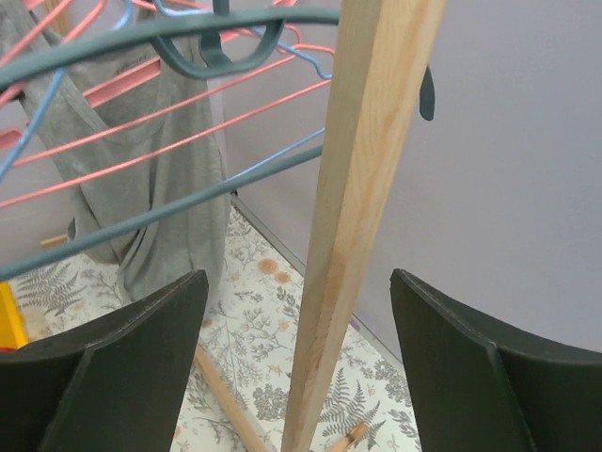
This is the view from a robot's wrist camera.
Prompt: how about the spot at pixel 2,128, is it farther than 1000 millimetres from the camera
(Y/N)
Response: N

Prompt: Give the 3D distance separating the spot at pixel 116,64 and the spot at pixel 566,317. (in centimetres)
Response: Going straight from the spot at pixel 116,64 to the spot at pixel 566,317 covers 53 centimetres.

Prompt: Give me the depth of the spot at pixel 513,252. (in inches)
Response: The camera is separated from the spot at pixel 513,252 by 15 inches.

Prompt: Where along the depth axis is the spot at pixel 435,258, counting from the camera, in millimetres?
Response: Along the camera's viewing axis, the spot at pixel 435,258 is 481 millimetres out.

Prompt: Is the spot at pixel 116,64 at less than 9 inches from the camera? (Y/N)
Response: N

